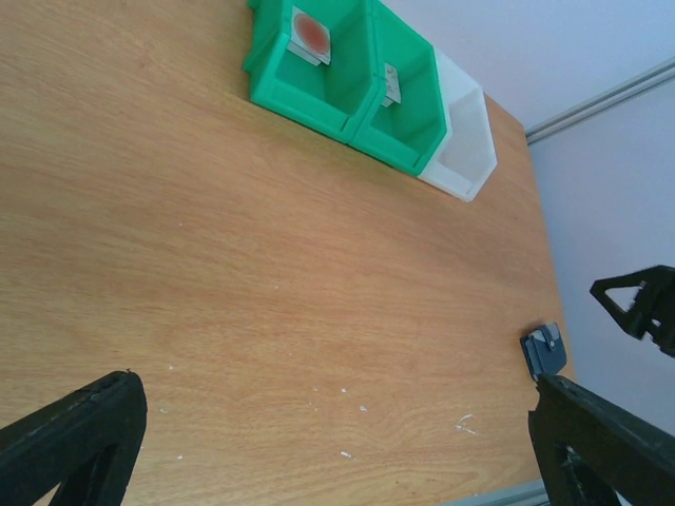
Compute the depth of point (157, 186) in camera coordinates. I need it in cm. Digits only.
32.6
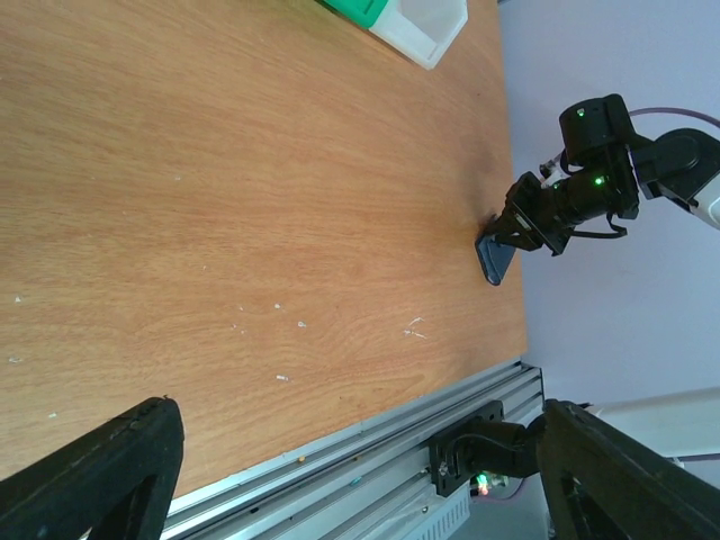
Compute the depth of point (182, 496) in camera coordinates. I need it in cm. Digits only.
27.1
